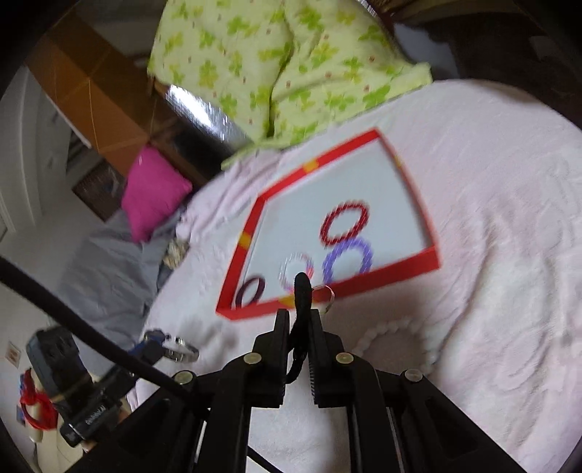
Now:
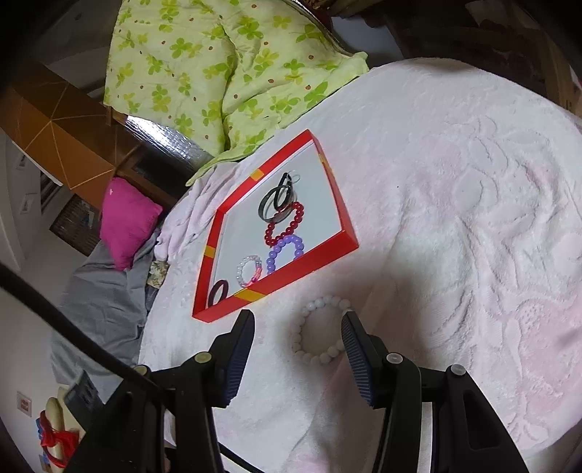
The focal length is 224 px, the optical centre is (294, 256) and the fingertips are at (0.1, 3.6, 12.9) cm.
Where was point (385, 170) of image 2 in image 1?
[465, 187]
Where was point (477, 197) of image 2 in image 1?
[557, 236]
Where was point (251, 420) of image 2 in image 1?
[276, 447]
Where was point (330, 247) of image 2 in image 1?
[416, 261]
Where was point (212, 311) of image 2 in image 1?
[240, 309]
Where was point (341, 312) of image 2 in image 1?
[421, 341]
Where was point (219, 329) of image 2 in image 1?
[246, 328]
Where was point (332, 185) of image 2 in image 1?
[412, 190]
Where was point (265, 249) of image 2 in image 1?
[319, 248]
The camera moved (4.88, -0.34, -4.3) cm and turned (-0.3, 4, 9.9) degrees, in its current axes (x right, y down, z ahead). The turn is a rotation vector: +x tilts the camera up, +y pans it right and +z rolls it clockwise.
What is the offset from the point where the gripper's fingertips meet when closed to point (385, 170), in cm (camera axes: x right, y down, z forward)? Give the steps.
In image 1: (465, 187)
Lens distortion: too large to triangulate
Depth ≈ 23.2 cm
Right of the camera ≈ 10.6 cm
Down from the camera ≈ -10.1 cm
Offset = (right, down, depth) − fingertips = (10.6, -10.1, 23.2) − (0.1, 3.6, 12.9) = (10.5, -13.7, 10.3) cm
If I closed now, would that point be between the fingertips? no
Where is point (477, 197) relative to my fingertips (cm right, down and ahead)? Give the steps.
In image 1: (557, 236)
Lens distortion: too large to triangulate
Depth ≈ 13.9 cm
Right of the camera ≈ 15.6 cm
Down from the camera ≈ -5.1 cm
Offset = (right, down, depth) − fingertips = (15.6, -5.1, 13.9) − (0.1, 3.6, 12.9) = (15.5, -8.7, 1.0) cm
If I closed now, would that point be between the fingertips? no
